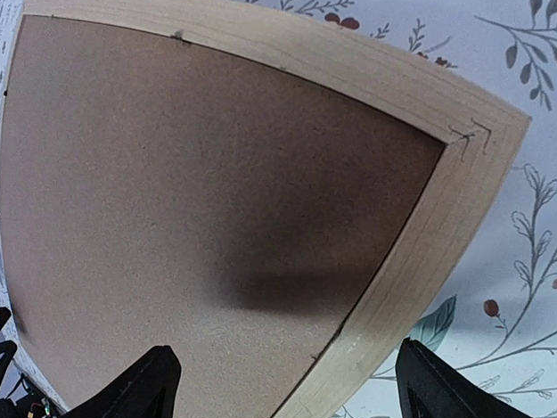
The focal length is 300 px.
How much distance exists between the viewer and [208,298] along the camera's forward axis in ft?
0.409

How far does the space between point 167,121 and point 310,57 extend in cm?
6.5

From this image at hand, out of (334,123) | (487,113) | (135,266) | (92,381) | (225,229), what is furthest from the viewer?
(92,381)

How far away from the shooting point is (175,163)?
0.398 feet

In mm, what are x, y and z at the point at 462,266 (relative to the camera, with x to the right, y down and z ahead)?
(65, 20, 93)

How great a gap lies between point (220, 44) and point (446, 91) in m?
0.080

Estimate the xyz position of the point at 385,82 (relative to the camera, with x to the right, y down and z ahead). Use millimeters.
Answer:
(33, -39, 84)

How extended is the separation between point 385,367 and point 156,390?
0.091 metres

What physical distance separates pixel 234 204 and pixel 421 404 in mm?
96

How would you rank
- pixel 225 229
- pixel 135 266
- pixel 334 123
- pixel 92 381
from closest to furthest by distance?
pixel 334 123 < pixel 225 229 < pixel 135 266 < pixel 92 381

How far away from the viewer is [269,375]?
0.393 feet

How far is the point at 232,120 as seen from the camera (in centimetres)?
10.8

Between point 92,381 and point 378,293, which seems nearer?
point 378,293

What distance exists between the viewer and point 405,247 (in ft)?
0.299

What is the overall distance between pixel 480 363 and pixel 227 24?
16.5cm

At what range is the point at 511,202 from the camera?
8.2 cm

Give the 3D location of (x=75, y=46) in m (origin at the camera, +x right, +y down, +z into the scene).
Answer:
(-0.121, -0.096, 0.135)

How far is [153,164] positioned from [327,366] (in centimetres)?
11.2

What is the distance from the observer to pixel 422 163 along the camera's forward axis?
86 mm

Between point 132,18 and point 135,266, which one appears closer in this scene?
point 132,18

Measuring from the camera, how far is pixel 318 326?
0.107 metres

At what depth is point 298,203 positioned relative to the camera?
0.104m
